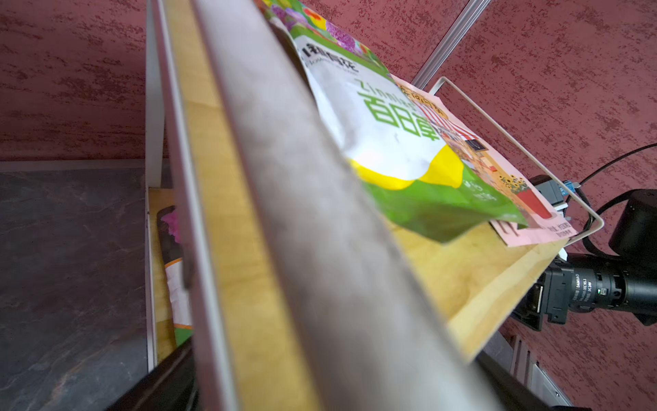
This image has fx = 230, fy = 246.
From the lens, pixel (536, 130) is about 58.9 cm away.
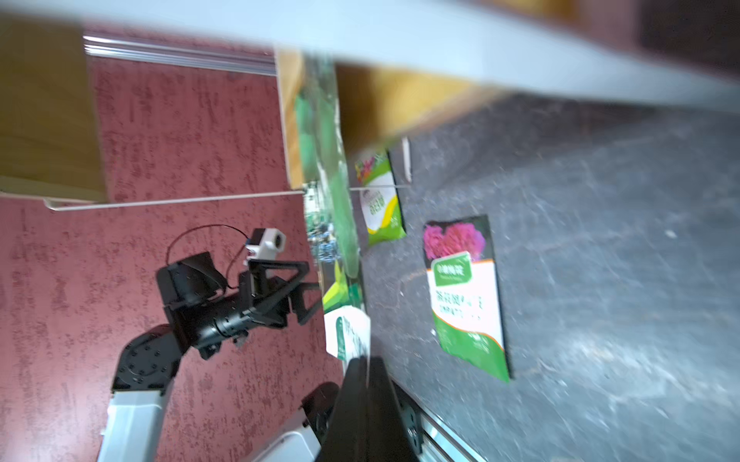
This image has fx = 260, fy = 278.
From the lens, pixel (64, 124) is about 19.8 cm away.
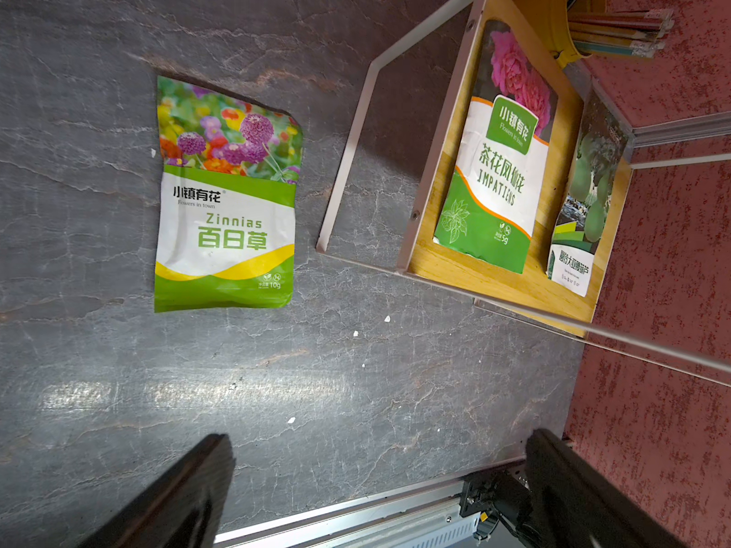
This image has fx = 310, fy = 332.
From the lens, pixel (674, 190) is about 66.9 cm away.
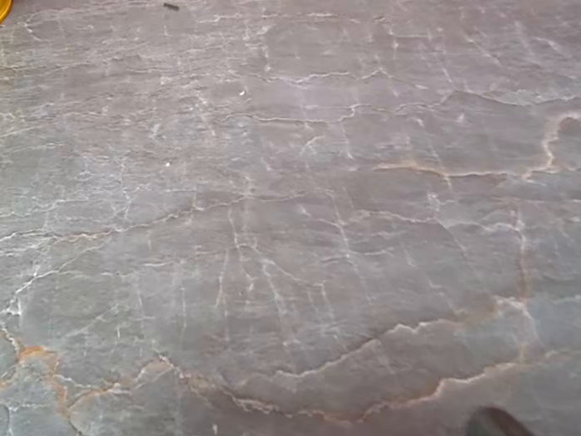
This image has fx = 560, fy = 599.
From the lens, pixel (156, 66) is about 31.2 cm away.
